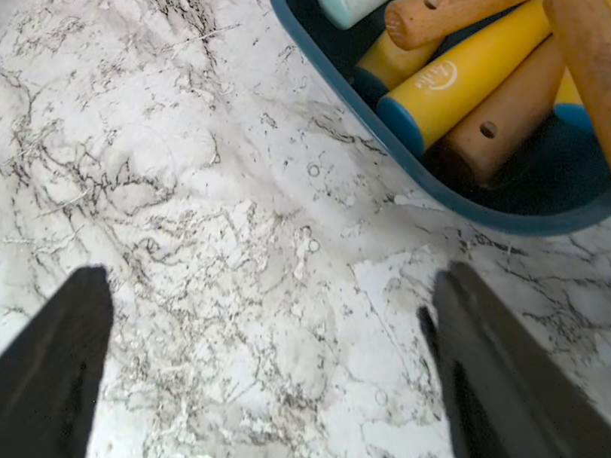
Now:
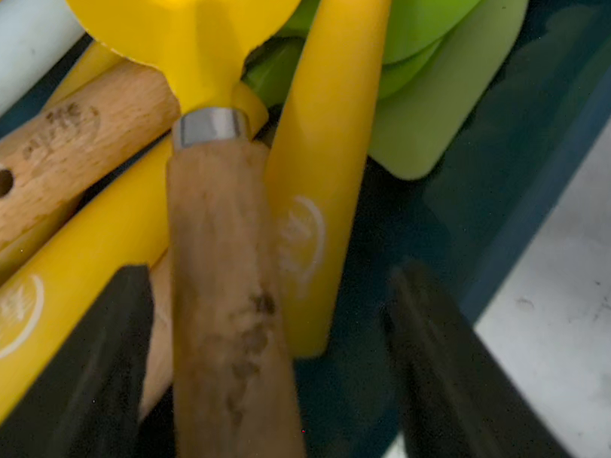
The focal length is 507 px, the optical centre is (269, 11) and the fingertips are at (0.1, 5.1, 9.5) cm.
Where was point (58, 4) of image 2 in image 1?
out of view
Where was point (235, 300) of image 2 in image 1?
out of view
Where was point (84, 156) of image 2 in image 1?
[473, 1]
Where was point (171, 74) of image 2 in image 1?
out of view
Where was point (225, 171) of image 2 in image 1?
out of view
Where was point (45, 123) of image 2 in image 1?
out of view
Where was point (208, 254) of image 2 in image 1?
[592, 17]
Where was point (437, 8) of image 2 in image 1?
out of view
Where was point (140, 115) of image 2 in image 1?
out of view
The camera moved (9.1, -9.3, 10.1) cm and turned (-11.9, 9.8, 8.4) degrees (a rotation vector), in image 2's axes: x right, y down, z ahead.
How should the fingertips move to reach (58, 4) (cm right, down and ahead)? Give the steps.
Same point in image 1: out of view, so can't triangulate
Estimated depth ≈ 13.8 cm
Right of the camera = (x − centre x) × depth ÷ focal length = (58 − 269) × 13.8 ÷ 507 = -5.7 cm
Down from the camera = (y − centre y) × depth ÷ focal length = (4 − 11) × 13.8 ÷ 507 = -0.2 cm
From the fingertips = (right, down, depth) − fingertips = (-5.7, -0.2, 13.8) − (0.1, 5.1, 9.5) = (-5.8, -5.3, 4.3) cm
Between the fingers? no
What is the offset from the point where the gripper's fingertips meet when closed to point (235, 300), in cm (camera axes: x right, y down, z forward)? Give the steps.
Same point in image 1: out of view, so can't triangulate
Estimated depth ≈ 8.6 cm
Right of the camera ≈ -0.6 cm
Down from the camera ≈ 4.6 cm
From the fingertips = (right, down, depth) − fingertips = (-0.6, 4.6, 8.6) − (0.1, 5.1, 9.5) = (-0.7, -0.5, -0.9) cm
Between the fingers? yes
